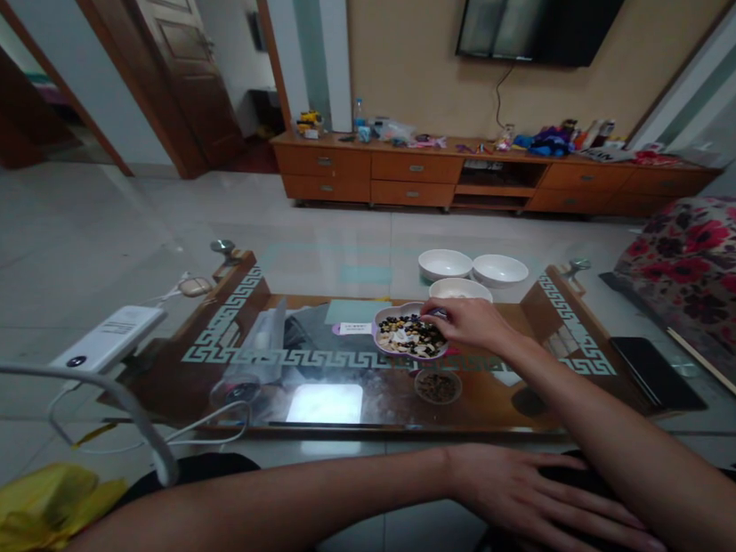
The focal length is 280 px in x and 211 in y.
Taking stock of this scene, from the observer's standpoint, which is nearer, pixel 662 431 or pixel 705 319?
pixel 662 431

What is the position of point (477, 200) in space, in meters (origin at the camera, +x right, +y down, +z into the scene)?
(0.778, -0.707, 1.915)

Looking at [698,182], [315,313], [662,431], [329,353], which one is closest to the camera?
[662,431]

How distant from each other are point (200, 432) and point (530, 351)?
82.5 cm

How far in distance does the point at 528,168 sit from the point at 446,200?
0.69 m

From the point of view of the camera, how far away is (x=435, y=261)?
1.988ft

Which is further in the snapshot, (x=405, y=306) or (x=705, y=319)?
(x=705, y=319)

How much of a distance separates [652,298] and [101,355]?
1640 millimetres

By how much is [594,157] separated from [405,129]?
113.0cm

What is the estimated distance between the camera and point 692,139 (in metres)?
1.62

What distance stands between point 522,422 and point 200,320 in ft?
2.73

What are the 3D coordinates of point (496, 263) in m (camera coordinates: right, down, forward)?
(0.303, -0.038, 0.622)

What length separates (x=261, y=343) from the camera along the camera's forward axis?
2.696 ft

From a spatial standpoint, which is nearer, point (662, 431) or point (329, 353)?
point (662, 431)

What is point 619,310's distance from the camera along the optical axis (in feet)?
3.59

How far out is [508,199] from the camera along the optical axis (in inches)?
72.13

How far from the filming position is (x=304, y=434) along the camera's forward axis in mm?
641

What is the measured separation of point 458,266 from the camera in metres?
0.60

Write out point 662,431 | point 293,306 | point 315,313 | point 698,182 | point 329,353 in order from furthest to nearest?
point 698,182 → point 293,306 → point 315,313 → point 329,353 → point 662,431

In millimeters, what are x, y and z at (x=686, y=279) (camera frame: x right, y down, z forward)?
(1140, 16, 867)

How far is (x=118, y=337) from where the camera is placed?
0.47m

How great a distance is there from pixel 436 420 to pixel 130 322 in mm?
726

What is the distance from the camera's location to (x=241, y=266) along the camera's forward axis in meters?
0.78
